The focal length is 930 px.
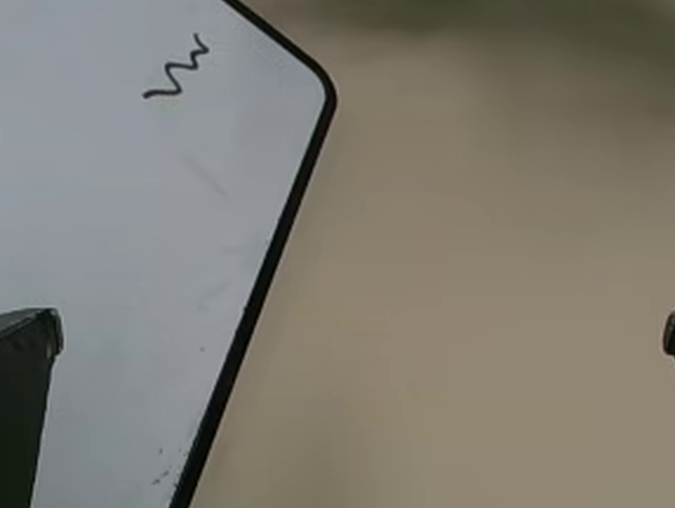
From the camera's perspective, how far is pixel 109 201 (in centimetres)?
23.6

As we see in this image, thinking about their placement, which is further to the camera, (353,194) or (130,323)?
(353,194)

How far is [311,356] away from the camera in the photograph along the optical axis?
0.836 feet

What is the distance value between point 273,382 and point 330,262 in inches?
1.81

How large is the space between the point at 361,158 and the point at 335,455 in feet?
0.364

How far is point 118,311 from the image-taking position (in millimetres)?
223

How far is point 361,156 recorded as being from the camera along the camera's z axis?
1.013 feet

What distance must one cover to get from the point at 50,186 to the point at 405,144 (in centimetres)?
12.9

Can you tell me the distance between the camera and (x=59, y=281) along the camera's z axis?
8.54 inches

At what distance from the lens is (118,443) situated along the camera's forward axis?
0.679 ft

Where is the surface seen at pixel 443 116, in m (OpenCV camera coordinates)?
(0.036, -0.047, 0.323)

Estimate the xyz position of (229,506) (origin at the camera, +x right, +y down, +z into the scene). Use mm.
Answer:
(-26, 61, 222)

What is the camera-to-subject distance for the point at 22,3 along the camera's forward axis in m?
0.246

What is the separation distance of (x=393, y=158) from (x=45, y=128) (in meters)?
0.119

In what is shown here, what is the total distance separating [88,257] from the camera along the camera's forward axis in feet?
0.735

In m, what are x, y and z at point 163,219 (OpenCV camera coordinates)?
(-0.046, -0.009, 0.244)

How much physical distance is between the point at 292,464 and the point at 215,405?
2.4cm

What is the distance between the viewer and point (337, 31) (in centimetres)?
35.7
